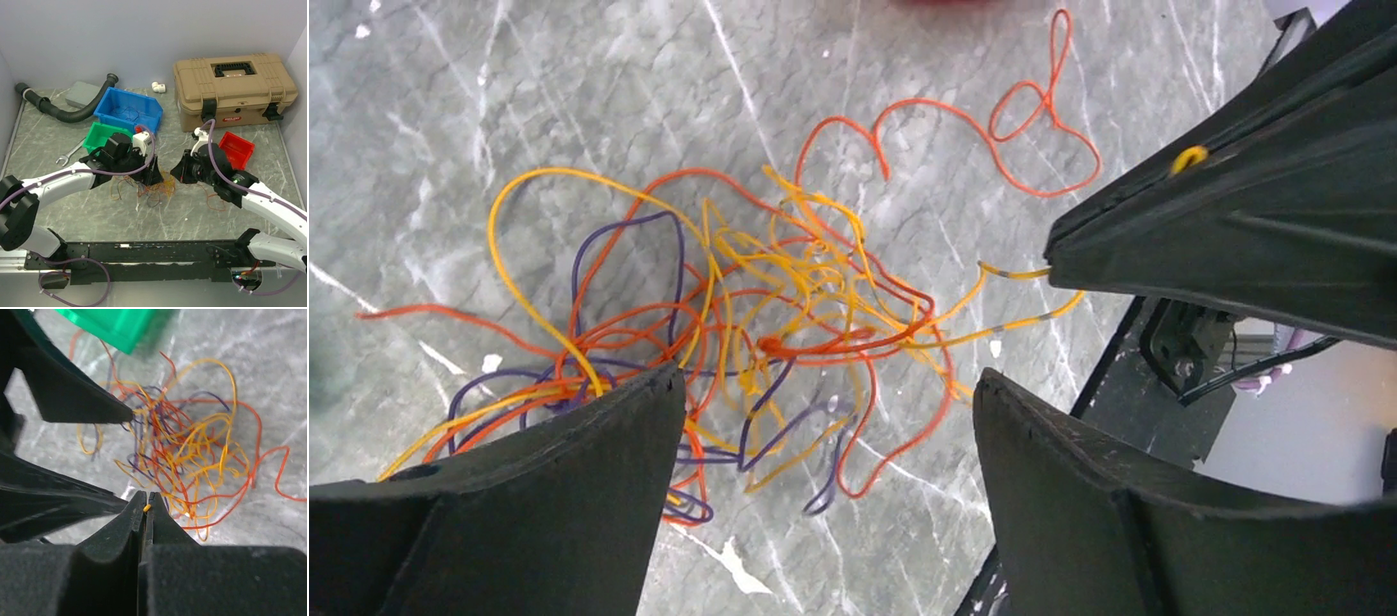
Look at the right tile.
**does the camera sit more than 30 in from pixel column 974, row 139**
No.

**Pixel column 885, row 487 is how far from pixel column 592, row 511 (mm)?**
Approximately 203 mm.

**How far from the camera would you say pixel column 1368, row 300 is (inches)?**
Approximately 4.5 in.

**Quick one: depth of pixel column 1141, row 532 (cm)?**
Approximately 6.3 cm.

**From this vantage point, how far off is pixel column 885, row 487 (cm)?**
Approximately 28.1 cm.

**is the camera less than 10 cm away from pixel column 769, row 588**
No.

